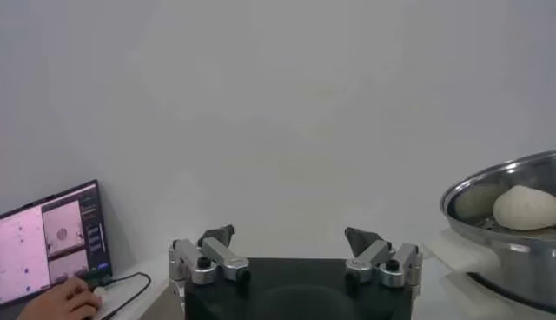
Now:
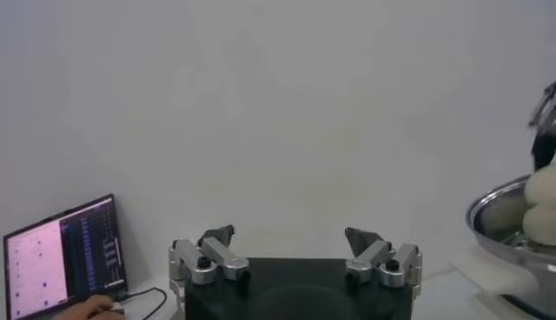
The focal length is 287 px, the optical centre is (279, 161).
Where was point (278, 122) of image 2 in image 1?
[264, 110]
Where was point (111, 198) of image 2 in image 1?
[95, 184]
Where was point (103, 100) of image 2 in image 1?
[87, 84]
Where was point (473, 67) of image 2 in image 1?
[456, 60]
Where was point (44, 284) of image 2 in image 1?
[26, 270]
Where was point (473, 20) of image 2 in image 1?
[457, 14]
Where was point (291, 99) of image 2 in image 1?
[278, 87]
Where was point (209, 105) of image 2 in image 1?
[196, 92]
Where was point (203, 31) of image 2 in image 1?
[190, 17]
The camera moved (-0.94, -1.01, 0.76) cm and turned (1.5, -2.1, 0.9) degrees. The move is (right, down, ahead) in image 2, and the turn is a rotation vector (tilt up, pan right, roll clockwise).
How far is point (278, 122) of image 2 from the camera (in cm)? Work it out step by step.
Same point in image 1: (264, 110)
Lens distortion: small
With the camera's turn undone = (264, 110) rotated by (-1.5, 2.1, -0.9) degrees = (274, 118)
Parallax in x = 274 - 278 = -4 px, too small to triangulate
Depth: about 68.4 cm
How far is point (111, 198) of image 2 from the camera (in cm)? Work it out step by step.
Same point in image 1: (95, 184)
Lens distortion: small
With the camera's turn undone = (95, 184) rotated by (-1.5, 2.1, -0.9) degrees = (109, 194)
Parallax in y = 194 - 198 = -4 px, too small to triangulate
Depth: about 75.6 cm
